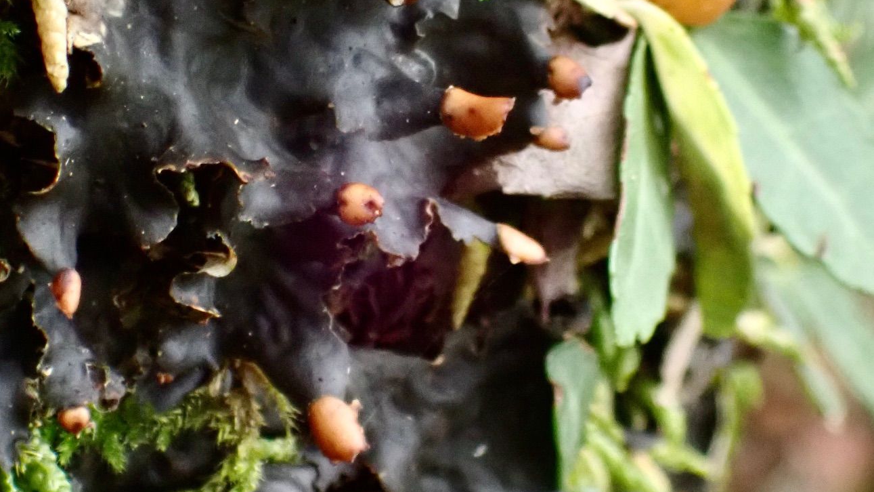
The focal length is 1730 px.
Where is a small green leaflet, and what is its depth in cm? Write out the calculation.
Location: (703, 167)
Edges: (649, 1), (730, 329)
Span in pixels = √((730 − 649)² + (329 − 1)²) = 338 px
True span ≈ 2.4 cm
Distance from the camera = focal length × true span ÷ span in pixels = 1730 × 2.4 ÷ 338 = 12.3 cm
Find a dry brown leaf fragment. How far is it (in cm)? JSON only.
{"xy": [49, 8], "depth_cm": 9.8}
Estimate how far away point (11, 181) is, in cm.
10.2
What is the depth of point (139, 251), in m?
0.104
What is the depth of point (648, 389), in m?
0.144
